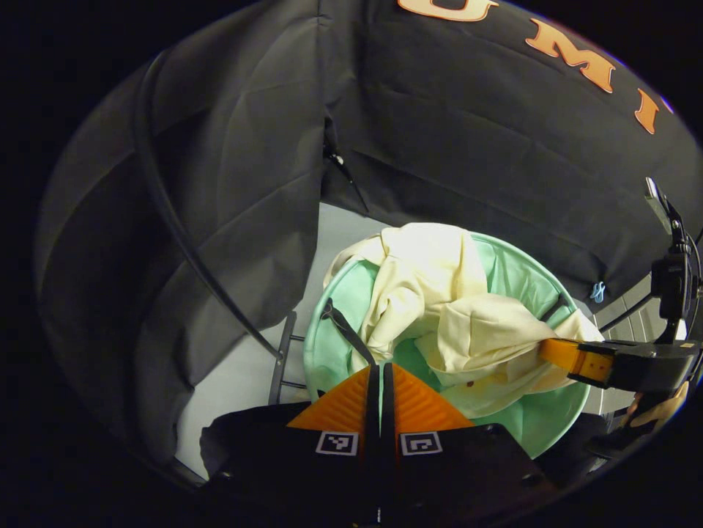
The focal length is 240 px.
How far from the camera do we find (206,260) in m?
0.544

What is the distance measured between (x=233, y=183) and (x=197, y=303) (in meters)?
0.366

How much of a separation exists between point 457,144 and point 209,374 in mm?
1192

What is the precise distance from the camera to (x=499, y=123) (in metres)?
0.481

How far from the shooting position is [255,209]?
620 millimetres

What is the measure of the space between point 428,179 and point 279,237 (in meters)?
0.585

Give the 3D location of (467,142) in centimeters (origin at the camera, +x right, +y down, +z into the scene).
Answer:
(36.1, -45.2, 59.5)

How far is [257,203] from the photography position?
0.616 meters

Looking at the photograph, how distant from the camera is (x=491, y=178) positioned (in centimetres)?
66.7

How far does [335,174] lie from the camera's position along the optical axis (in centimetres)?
90.2

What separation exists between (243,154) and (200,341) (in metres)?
0.596

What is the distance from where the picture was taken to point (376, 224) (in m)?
1.076

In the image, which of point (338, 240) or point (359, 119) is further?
point (338, 240)

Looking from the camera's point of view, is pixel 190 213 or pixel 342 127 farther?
pixel 342 127

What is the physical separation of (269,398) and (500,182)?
1127 millimetres

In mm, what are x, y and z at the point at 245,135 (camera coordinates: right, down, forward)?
(-286, -373, 475)

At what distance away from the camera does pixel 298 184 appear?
2.354ft

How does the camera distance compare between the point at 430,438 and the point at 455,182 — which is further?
the point at 455,182

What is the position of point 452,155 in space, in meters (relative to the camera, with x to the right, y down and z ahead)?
(0.332, -0.422, 0.663)

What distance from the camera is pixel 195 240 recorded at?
0.499 m

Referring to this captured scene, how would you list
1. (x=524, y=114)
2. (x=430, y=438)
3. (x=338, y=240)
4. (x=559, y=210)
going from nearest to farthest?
(x=430, y=438) → (x=524, y=114) → (x=559, y=210) → (x=338, y=240)

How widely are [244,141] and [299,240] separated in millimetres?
438

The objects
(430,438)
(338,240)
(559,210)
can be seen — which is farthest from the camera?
(338,240)
